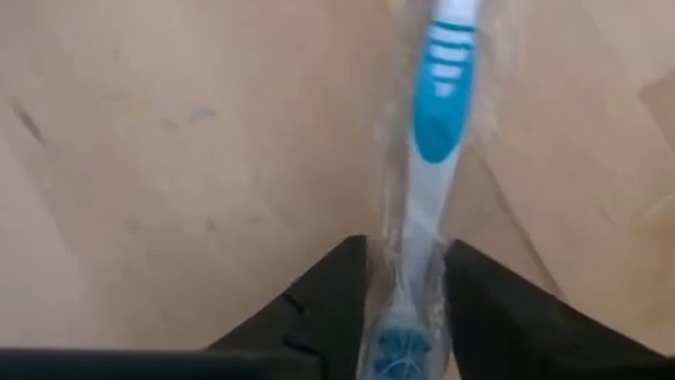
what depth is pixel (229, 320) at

4.1 inches

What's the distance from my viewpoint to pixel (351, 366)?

3.6 inches

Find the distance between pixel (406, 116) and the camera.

4.2 inches

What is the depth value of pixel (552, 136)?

4.2 inches

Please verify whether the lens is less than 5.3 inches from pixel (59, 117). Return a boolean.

true

